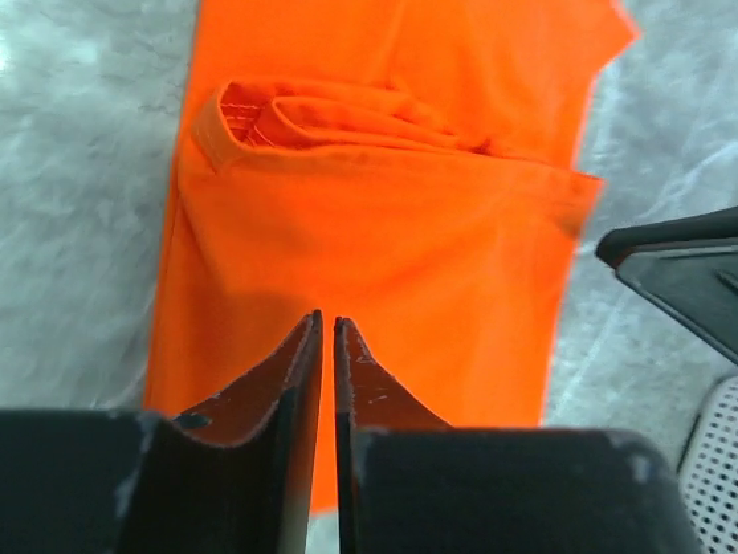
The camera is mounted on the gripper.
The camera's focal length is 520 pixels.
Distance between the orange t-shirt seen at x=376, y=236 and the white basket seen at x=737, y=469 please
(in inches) 19.5 in.
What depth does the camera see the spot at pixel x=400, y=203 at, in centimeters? 22.7 cm.
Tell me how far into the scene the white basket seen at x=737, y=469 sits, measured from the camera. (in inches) 20.1 in.
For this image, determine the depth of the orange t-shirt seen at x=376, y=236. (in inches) 8.8 in.
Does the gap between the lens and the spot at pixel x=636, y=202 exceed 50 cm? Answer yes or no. No.
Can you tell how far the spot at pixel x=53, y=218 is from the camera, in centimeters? 15.8 cm.
